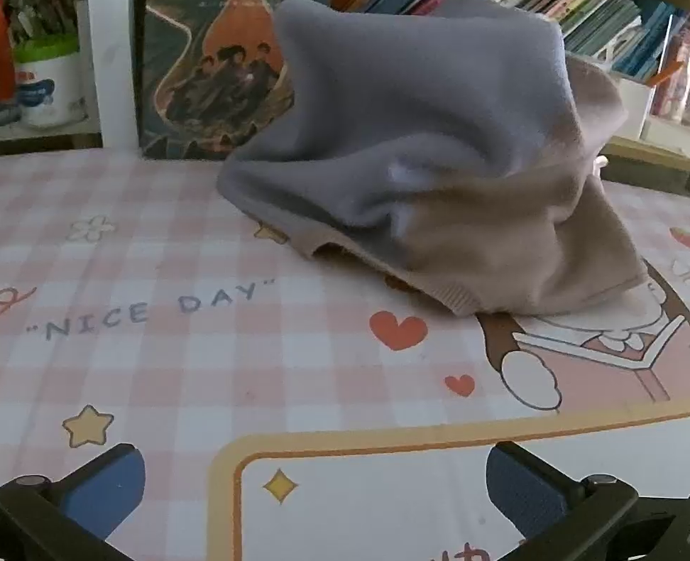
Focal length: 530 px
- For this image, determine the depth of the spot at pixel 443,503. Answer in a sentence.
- From the look of it, the spot at pixel 443,503 is 21.4 cm from the camera.
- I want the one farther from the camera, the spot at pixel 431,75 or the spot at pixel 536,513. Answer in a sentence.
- From the camera's viewpoint, the farther of the spot at pixel 431,75 and the spot at pixel 536,513 is the spot at pixel 431,75.
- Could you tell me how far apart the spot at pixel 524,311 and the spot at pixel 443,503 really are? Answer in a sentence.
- The vector from the spot at pixel 524,311 to the spot at pixel 443,503 has a length of 15.1 cm.
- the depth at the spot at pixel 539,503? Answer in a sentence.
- Looking through the camera, the spot at pixel 539,503 is about 10.2 cm away.
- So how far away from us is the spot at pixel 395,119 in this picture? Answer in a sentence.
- The z-distance from the camera to the spot at pixel 395,119 is 32.4 cm.
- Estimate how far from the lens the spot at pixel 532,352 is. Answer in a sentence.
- From the lens, the spot at pixel 532,352 is about 30.1 cm away.
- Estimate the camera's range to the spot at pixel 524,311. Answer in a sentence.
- The range from the camera to the spot at pixel 524,311 is 32.3 cm.
